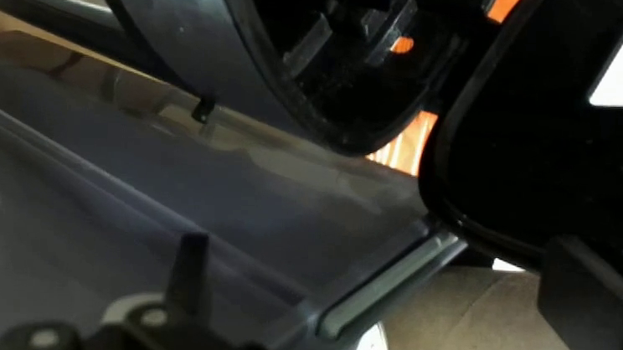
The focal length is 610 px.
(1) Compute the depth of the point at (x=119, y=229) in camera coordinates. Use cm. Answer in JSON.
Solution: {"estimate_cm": 20.1}
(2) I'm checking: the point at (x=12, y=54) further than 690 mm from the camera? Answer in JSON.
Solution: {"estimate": false}
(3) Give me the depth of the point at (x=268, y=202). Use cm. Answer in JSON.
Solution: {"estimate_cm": 21.6}
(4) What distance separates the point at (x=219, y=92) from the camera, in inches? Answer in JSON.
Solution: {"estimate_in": 8.0}
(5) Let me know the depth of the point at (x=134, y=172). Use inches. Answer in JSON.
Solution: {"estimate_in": 9.2}
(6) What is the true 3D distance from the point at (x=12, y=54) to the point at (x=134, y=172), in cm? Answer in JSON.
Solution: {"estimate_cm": 18.0}
